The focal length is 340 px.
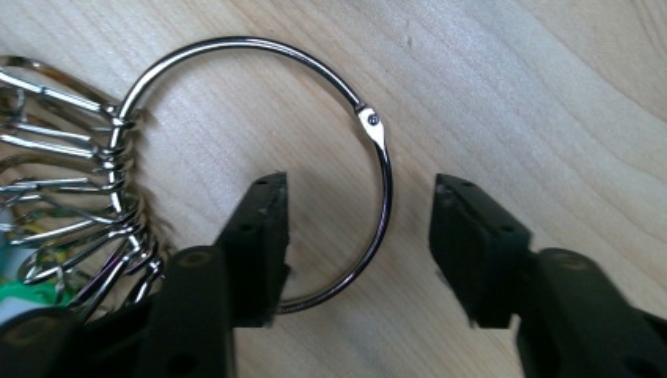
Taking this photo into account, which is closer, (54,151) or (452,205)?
(452,205)

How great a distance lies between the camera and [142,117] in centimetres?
10.7

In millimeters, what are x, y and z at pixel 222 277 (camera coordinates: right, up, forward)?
(-20, -16, 62)

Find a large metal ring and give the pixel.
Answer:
[315,71]

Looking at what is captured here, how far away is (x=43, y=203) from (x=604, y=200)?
0.187 m

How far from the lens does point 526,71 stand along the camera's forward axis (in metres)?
0.108

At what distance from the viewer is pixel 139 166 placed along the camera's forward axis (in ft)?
0.365

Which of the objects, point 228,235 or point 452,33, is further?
point 452,33

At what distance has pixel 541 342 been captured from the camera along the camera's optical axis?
0.061m

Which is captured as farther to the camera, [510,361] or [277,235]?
[510,361]

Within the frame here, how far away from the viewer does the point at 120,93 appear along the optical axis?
0.347 ft

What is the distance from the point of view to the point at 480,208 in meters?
0.077

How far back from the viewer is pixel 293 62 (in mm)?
105

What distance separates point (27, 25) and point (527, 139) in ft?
0.521

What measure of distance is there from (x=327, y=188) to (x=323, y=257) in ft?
0.083

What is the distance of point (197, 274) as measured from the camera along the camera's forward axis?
0.063 m

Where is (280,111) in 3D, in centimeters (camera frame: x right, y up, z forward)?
(-1.7, 2.5, 10.9)

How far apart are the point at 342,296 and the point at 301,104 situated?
6.9 centimetres

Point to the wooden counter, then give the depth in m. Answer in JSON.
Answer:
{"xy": [549, 95], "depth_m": 0.110}
